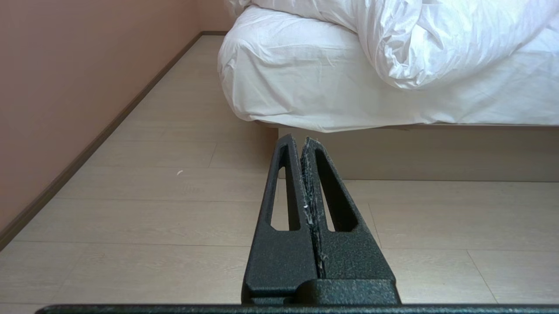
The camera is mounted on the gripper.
<question>how far is the point at (348, 72) from the point at (105, 19) in real life
A. 125.4 cm
B. 76.9 cm</question>
<answer>A</answer>
<question>Looking at this photo, would you say the point at (378, 179) is nearer to the camera than the point at (361, 106)?
A. No
B. Yes</question>
<answer>A</answer>
<question>110 cm — is the point at (348, 72) closer than that to the camera?
A. No
B. Yes</question>
<answer>B</answer>
<question>Which is closer: the point at (370, 130), the point at (105, 19)?
A. the point at (370, 130)
B. the point at (105, 19)</question>
<answer>A</answer>
<question>distance from camera to the point at (540, 28)?
A. 257.5 cm
B. 75.8 cm
C. 139.7 cm</question>
<answer>B</answer>
<question>So how far away from us is the point at (109, 87) in this picture?
A. 246.8 cm
B. 431.3 cm
C. 141.2 cm</question>
<answer>C</answer>
<question>Kindly provide the distance between the point at (361, 106) and the point at (378, 179).
A. 38.4 cm
B. 76.8 cm</question>
<answer>A</answer>
<question>What is the Euclidean distance between the point at (370, 130) and the point at (540, 28)?
A. 229.8 cm
B. 85.2 cm
C. 139.9 cm
D. 51.9 cm</question>
<answer>D</answer>
